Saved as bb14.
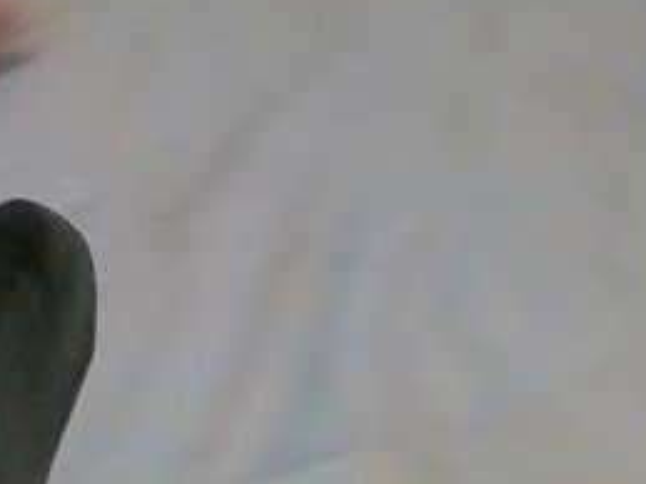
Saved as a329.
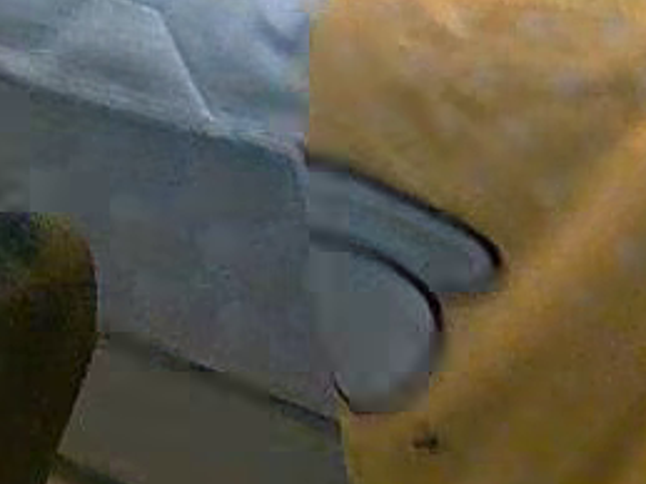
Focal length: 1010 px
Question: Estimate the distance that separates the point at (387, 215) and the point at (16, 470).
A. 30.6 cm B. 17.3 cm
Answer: A

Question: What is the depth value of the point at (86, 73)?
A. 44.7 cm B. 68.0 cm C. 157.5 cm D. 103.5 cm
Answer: A

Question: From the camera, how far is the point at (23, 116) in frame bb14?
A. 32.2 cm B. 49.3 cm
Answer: B

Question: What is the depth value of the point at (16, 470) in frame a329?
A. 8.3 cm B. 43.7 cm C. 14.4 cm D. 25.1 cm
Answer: A

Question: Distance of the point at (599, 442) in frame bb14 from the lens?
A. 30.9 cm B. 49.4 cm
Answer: A

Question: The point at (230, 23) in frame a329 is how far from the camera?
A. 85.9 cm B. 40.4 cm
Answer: B

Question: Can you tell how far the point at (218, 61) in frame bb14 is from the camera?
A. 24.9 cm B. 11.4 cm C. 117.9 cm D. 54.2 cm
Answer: D

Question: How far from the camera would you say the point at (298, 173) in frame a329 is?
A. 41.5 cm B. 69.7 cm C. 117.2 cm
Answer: A

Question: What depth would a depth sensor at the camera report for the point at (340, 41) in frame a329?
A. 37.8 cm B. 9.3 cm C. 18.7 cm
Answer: A

